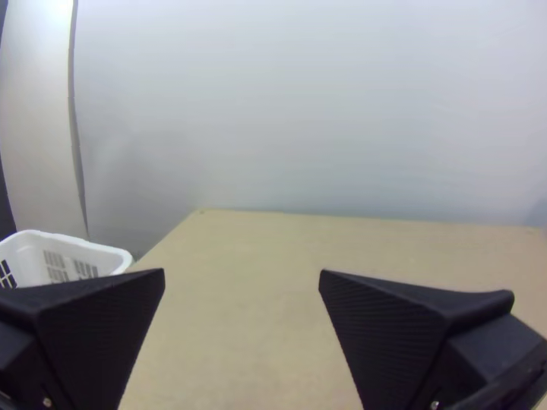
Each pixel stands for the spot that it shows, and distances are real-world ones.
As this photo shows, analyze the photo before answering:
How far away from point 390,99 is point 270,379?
0.550 meters

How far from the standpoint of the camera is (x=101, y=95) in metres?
0.524

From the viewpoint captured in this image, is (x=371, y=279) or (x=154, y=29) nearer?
(x=371, y=279)

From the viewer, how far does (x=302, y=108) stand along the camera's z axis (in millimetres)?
520

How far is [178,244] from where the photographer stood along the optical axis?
418 mm

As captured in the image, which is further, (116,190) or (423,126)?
(116,190)

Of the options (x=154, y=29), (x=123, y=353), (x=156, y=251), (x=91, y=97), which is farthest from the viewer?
(x=91, y=97)

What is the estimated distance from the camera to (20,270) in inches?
15.35

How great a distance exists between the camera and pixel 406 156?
531 millimetres

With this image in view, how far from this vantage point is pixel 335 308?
0.096m

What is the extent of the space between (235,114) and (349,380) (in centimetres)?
51.1

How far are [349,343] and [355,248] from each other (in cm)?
35.0

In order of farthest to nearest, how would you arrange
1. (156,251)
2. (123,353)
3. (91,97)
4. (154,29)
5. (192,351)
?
(91,97), (154,29), (156,251), (192,351), (123,353)

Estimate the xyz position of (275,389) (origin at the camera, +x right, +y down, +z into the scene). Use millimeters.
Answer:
(6, 152, 179)

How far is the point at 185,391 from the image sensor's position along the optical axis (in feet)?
0.550

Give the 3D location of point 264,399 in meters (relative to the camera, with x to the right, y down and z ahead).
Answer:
(-0.002, 0.156, 0.168)

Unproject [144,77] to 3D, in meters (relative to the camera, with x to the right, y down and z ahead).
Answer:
(-0.291, -0.304, 0.506)

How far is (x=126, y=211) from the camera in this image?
0.622 m

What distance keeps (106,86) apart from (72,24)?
26.3cm

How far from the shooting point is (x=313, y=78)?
1.634 ft

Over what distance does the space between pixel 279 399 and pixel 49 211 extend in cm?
92.9

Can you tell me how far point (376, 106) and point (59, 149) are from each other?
2.855 feet

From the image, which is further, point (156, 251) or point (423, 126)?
point (423, 126)
